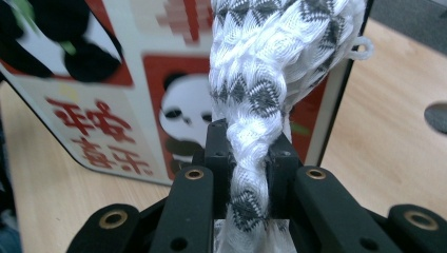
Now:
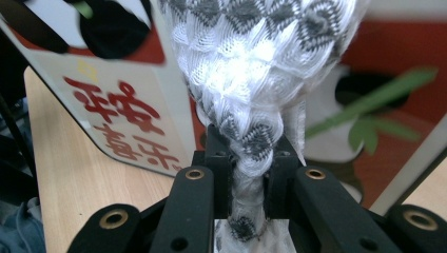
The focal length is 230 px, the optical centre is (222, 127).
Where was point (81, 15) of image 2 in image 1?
[66, 52]
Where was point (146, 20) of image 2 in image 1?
[117, 57]
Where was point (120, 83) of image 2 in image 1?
[97, 102]
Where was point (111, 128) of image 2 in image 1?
[88, 140]
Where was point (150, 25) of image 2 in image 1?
[120, 60]
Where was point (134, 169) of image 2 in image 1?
[109, 176]
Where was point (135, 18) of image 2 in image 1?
[109, 55]
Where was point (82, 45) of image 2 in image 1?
[65, 73]
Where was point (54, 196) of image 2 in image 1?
[31, 205]
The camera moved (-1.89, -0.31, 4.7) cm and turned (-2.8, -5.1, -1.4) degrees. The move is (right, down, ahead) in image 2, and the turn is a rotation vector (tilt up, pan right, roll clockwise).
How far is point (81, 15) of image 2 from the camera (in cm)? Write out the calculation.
Match in image 1: (66, 52)
Lens distortion: small
With the camera's turn undone = (66, 52) rotated by (2.8, 5.1, 1.4) degrees = (94, 40)
Shift in y = 40 − 15 = 25 px
Pixels from centre = 40 − 127 = -87 px
Depth = (focal length × move down − pixels from centre × move ahead) ÷ shift = (230 × (-0.31) − (-87) × 4.7) ÷ 25 = (-71.3 − (-408.9)) ÷ 25 = 337.6 ÷ 25 = 13.5 cm
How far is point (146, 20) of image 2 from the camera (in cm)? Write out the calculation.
Match in image 1: (117, 57)
Lens distortion: small
With the camera's turn undone = (117, 57) rotated by (2.8, 5.1, 1.4) degrees = (141, 45)
Shift in y = 45 − 20 = 25 px
Pixels from centre = 45 − 127 = -82 px
Depth = (focal length × move down − pixels from centre × move ahead) ÷ shift = (230 × (-0.31) − (-82) × 4.7) ÷ 25 = (-71.3 − (-385.4)) ÷ 25 = 314.1 ÷ 25 = 12.6 cm
